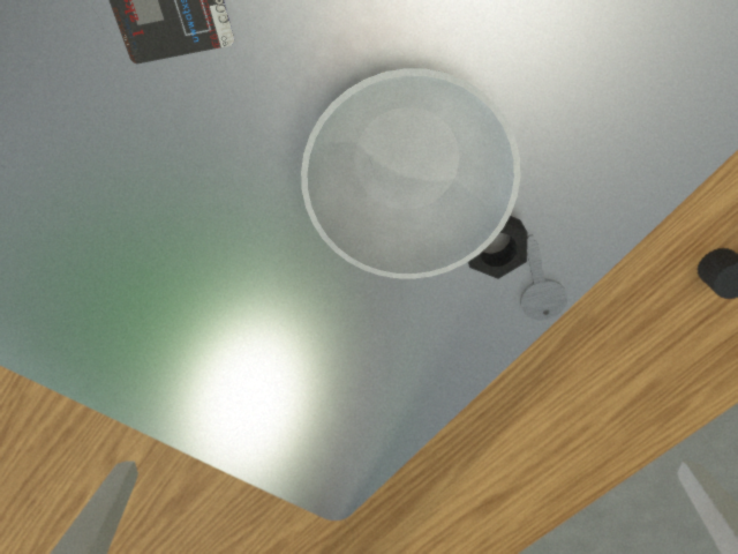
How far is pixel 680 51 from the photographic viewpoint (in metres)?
0.273

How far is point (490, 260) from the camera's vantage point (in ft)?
1.050

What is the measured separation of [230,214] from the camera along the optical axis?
0.319 m

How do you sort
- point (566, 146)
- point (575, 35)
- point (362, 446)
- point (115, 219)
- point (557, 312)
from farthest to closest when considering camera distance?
point (362, 446)
point (557, 312)
point (115, 219)
point (566, 146)
point (575, 35)

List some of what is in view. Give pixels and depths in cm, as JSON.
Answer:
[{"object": "bowl", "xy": [411, 173], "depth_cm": 30.1}, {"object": "nut", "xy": [505, 255], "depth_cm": 32.0}, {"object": "cap", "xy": [720, 271], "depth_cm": 31.2}, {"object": "key", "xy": [541, 289], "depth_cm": 33.6}]

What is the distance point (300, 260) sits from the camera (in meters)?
0.332

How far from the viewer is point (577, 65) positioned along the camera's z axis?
27.7 cm

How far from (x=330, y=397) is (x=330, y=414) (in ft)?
0.052

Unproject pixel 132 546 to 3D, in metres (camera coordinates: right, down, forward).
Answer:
(-0.199, 0.226, 0.468)

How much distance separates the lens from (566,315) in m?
0.350

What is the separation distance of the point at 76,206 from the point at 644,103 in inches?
12.33

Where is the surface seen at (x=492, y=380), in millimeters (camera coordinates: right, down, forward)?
(83, 69, 375)

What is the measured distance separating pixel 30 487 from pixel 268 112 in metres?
0.357

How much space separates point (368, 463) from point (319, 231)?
212 millimetres

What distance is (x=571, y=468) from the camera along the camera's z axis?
41.5cm

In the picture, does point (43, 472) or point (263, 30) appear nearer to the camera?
point (263, 30)

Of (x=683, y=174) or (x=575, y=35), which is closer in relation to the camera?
(x=575, y=35)

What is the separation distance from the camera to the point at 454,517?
444mm
